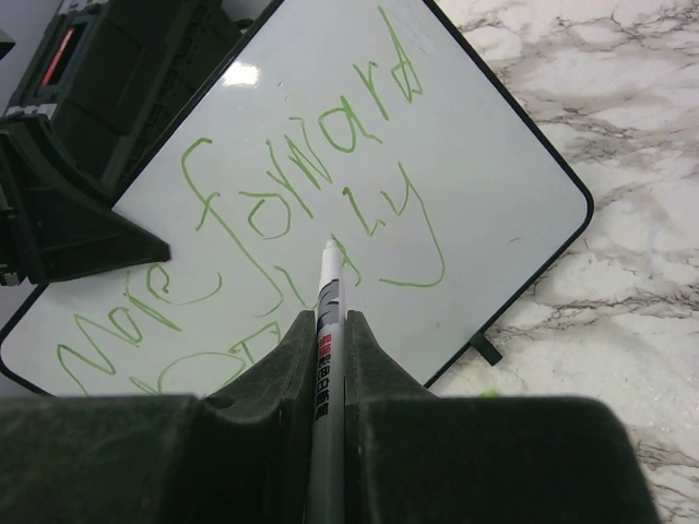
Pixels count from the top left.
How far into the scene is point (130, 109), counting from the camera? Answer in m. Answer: 0.57 m from the camera.
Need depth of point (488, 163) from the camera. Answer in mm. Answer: 344 mm.
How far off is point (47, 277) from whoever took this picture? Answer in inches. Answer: 11 in.
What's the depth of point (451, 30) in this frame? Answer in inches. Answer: Approximately 12 in.
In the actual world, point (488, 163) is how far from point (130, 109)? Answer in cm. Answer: Roughly 48 cm in a straight line.
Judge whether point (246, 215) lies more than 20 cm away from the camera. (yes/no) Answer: yes
